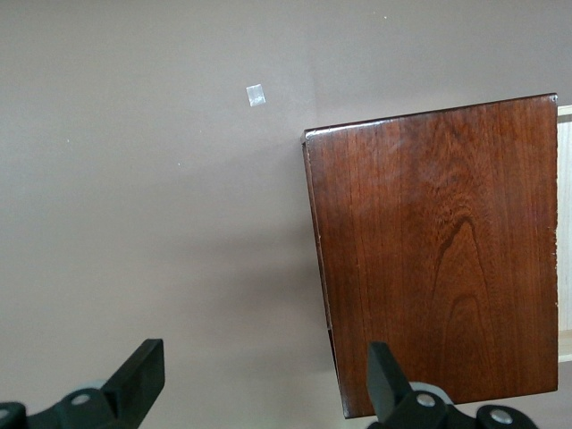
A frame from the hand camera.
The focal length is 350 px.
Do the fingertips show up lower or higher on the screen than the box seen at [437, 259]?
The fingertips are lower in the camera image.

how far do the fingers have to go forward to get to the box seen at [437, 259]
21.2 cm or so.

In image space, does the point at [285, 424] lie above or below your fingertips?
In the picture, the point at [285, 424] is below the fingertips.

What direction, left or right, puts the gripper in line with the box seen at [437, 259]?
That's right.

